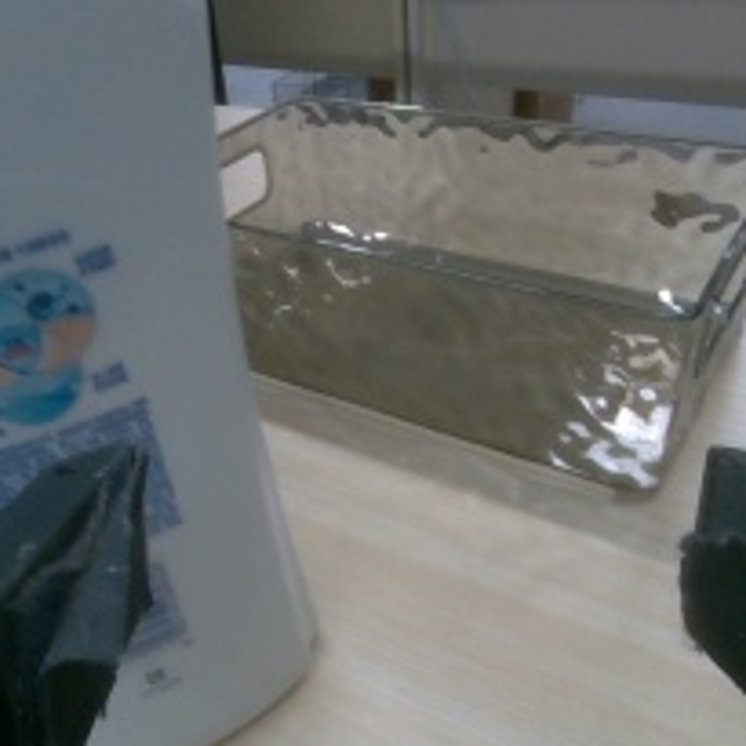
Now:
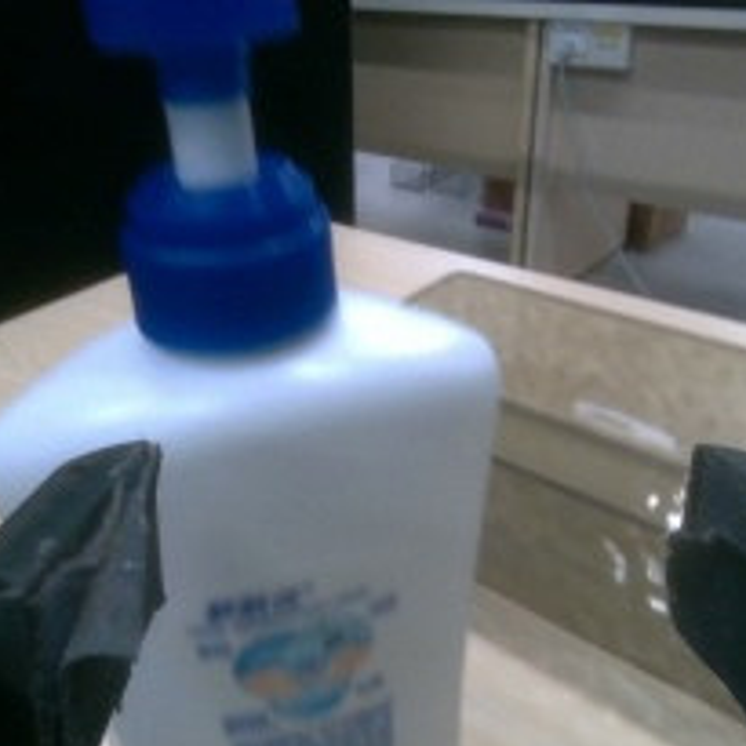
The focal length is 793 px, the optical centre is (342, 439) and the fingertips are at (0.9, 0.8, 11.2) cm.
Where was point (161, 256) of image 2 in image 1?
out of view
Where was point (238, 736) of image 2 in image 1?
out of view
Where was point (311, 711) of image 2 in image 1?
[39, 413]
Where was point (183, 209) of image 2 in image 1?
out of view
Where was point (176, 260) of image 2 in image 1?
out of view
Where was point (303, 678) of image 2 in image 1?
[14, 361]
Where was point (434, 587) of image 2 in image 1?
[167, 246]
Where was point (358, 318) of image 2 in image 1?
out of view
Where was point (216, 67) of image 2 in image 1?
out of view
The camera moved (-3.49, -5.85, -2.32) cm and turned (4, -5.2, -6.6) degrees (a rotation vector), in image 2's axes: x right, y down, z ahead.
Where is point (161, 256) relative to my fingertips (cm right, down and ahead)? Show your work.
Same point in image 1: out of view, so can't triangulate
Depth: about 12.9 cm
Right of the camera = (x - centre x) * depth / focal length = (161 - 342) * 12.9 / 793 = -2.9 cm
Down from the camera = (y - centre y) * depth / focal length = (256 - 439) * 12.9 / 793 = -3.0 cm
Offset = (right, down, depth) - fingertips = (-2.9, -3.0, 12.9) - (0.9, 0.8, 11.2) = (-3.8, -3.8, 1.7) cm
Between the fingers? no
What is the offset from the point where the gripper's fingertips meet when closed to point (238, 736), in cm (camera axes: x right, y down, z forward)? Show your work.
Same point in image 1: out of view, so can't triangulate
Depth: about 17.0 cm
Right of the camera = (x - centre x) * depth / focal length = (238 - 342) * 17.0 / 793 = -2.2 cm
Down from the camera = (y - centre y) * depth / focal length = (736 - 439) * 17.0 / 793 = 6.4 cm
Offset = (right, down, depth) - fingertips = (-2.2, 6.4, 17.0) - (0.9, 0.8, 11.2) = (-3.1, 5.6, 5.8) cm
Between the fingers? no
